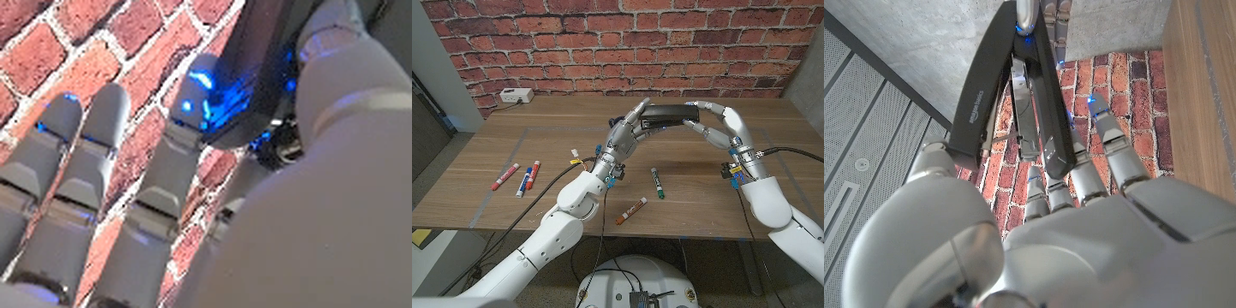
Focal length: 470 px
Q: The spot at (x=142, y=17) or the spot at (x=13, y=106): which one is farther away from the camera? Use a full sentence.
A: Out of the spot at (x=142, y=17) and the spot at (x=13, y=106), the one further from the camera is the spot at (x=142, y=17).
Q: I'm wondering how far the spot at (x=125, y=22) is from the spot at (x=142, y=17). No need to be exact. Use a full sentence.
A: The spot at (x=142, y=17) and the spot at (x=125, y=22) sit about 30 mm from each other.
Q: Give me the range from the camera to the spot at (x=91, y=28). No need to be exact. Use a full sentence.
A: Measured from the camera, the spot at (x=91, y=28) is 673 mm away.
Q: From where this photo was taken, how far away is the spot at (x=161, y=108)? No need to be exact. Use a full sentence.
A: From the look of it, the spot at (x=161, y=108) is 770 mm from the camera.
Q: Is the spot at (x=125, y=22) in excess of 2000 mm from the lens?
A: no
